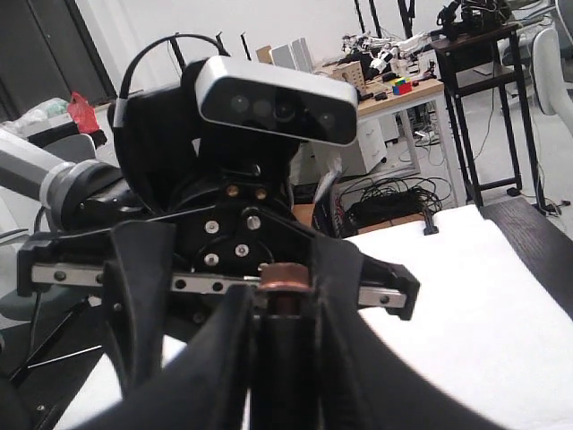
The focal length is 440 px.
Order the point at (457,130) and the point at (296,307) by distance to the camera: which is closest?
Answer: The point at (296,307).
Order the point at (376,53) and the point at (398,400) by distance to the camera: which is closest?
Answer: The point at (398,400).
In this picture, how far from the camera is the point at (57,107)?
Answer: 3.38 metres.
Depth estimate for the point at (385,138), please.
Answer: 3.65 metres.
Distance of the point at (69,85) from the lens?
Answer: 3.87 metres.
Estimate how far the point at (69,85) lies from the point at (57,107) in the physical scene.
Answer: 0.59 metres.
